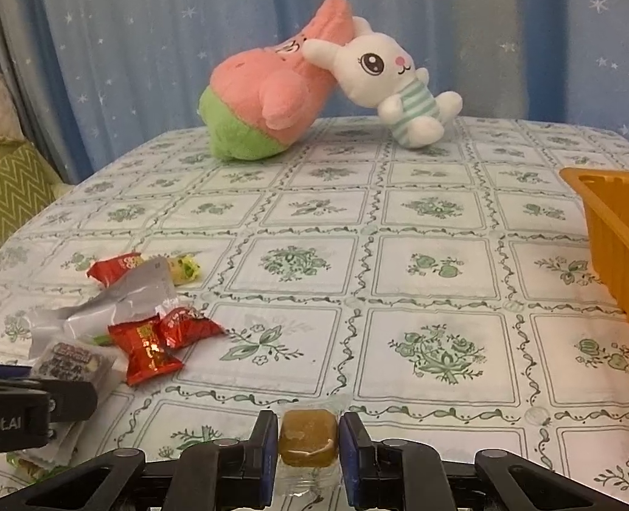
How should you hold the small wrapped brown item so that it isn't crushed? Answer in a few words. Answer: With a light, steady grip
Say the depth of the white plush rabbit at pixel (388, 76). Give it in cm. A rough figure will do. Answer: 48 cm.
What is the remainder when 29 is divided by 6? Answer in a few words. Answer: The remainder is 5
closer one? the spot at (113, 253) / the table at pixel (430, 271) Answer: The table at pixel (430, 271).
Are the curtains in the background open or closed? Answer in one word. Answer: Closed
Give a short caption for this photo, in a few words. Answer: Gripper above a table with plush toys
